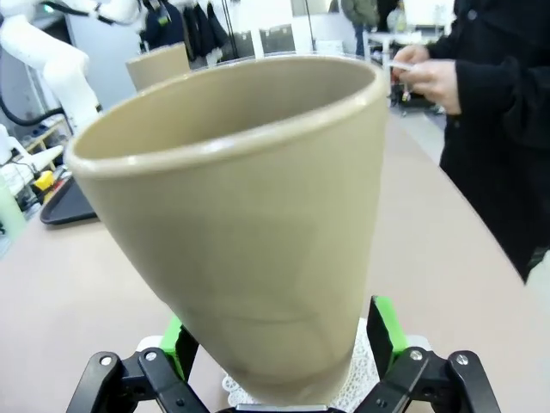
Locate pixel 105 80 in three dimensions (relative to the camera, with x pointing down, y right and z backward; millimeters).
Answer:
(-1884, -2342, -3515)

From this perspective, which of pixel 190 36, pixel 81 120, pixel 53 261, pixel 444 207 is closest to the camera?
pixel 444 207

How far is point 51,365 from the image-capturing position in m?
0.185

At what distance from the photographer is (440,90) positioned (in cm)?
35.6

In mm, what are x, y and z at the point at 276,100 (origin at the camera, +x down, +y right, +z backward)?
(-44, 0, -111)

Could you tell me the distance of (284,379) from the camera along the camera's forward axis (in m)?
0.101

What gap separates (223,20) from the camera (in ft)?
10.975

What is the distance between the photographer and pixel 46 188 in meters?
0.756

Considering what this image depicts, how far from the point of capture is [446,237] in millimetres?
232

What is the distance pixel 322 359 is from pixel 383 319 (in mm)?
32

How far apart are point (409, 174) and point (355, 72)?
0.258m

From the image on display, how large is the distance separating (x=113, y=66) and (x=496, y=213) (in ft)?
14.476

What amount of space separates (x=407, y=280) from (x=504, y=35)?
1.275ft

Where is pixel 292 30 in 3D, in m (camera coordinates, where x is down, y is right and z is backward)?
(-2.463, 0.207, -3.575)

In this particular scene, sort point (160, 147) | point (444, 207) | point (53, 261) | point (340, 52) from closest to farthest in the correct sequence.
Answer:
point (160, 147) < point (444, 207) < point (53, 261) < point (340, 52)

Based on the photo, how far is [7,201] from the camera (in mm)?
565

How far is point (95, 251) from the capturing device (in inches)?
11.66

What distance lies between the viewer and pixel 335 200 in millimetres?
60

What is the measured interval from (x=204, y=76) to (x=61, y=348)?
24.0 centimetres

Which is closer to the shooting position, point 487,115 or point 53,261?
point 53,261

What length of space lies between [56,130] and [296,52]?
3.169 m

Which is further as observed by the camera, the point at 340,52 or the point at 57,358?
the point at 340,52

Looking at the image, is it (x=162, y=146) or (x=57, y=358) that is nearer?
(x=162, y=146)
